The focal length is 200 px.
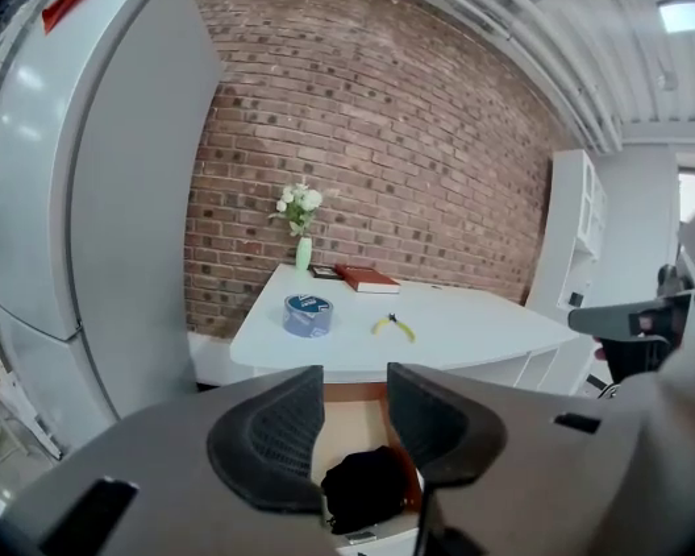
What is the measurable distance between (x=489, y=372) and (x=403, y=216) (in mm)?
768

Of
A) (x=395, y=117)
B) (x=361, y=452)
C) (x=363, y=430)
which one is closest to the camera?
(x=361, y=452)

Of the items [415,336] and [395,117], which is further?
[395,117]

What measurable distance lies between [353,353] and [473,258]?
3.431ft

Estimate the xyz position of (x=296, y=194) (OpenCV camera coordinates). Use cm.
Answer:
(-17.3, -28.3, 63.4)

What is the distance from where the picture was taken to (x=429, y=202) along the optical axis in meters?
0.865

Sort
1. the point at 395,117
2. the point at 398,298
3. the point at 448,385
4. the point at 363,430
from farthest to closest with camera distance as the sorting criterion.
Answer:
1. the point at 395,117
2. the point at 398,298
3. the point at 363,430
4. the point at 448,385

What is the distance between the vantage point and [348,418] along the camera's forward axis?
0.413 m

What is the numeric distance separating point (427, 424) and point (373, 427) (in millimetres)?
452

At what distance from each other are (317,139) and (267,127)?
7.88 inches

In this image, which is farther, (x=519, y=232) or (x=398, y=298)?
(x=519, y=232)

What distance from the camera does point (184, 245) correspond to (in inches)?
26.33

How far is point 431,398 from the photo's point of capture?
0.064m

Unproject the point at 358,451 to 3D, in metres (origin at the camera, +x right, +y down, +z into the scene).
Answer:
(0.021, 0.381, 0.356)

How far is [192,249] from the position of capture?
68.0 centimetres

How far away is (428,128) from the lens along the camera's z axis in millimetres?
757

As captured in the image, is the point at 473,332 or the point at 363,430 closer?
the point at 363,430

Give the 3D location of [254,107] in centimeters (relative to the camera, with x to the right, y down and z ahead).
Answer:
(-36.5, -65.5, 58.6)

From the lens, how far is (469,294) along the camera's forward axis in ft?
3.014

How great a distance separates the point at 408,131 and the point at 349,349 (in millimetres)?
929

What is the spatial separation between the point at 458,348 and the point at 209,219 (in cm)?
89.9

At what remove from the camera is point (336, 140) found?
69.7 centimetres

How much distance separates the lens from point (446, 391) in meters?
0.061
